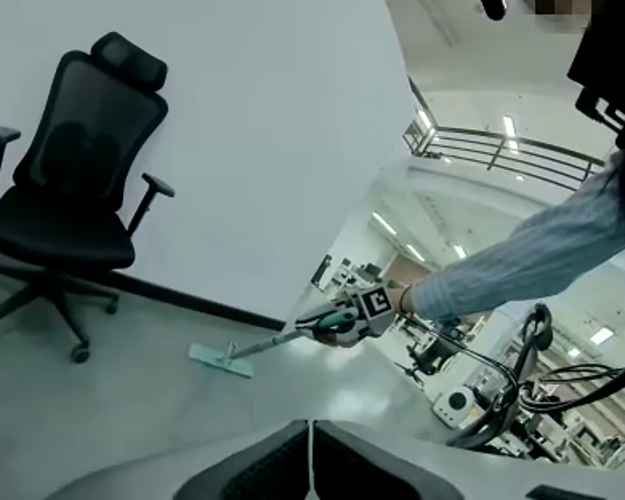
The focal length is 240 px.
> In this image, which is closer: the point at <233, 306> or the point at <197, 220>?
The point at <197, 220>
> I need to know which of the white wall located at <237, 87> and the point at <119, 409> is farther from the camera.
The white wall located at <237, 87>
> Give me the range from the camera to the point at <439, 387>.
8.2 feet
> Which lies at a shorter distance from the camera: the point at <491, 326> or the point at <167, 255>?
The point at <167, 255>
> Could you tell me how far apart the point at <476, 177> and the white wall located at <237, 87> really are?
9.1 feet
